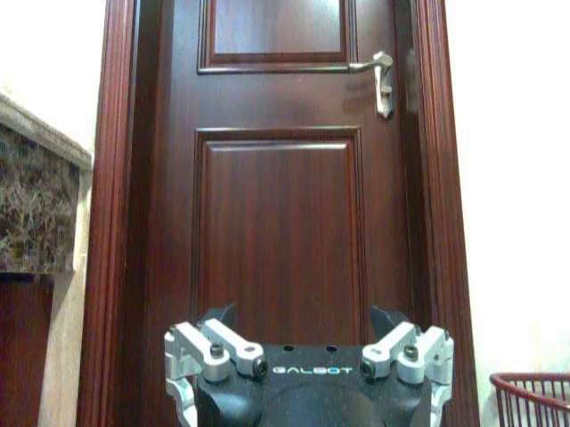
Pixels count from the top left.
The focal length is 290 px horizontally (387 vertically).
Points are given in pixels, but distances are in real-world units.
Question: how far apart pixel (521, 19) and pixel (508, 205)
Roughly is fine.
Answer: about 358 millimeters

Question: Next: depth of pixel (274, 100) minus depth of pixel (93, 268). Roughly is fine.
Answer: about 170 millimeters

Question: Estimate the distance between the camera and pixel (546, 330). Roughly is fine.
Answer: about 601 millimeters

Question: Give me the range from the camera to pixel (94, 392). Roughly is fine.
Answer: about 579 millimeters

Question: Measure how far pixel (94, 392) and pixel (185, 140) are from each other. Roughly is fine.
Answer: about 472 millimeters

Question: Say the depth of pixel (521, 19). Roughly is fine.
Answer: about 704 millimeters

